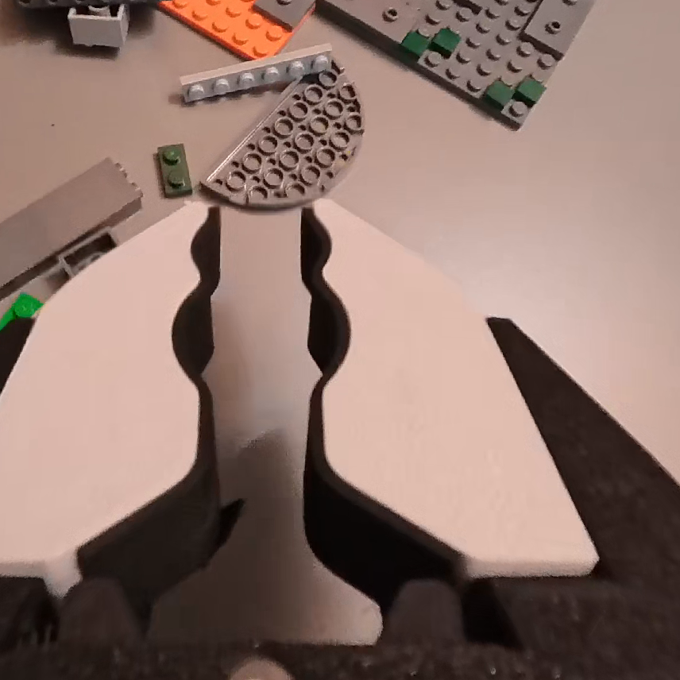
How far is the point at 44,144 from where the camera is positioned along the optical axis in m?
0.176

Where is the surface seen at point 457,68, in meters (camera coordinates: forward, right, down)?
(0.209, 0.037, -0.092)

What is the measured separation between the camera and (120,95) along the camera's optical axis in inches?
7.30

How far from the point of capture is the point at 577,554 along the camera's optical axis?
7.1 centimetres

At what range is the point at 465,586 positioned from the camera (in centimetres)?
6.9

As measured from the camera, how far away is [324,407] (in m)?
0.082

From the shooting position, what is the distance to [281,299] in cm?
18.2

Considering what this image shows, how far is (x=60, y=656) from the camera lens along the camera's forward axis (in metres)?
0.054

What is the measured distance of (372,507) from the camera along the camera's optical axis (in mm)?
72

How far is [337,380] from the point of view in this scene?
8.6cm
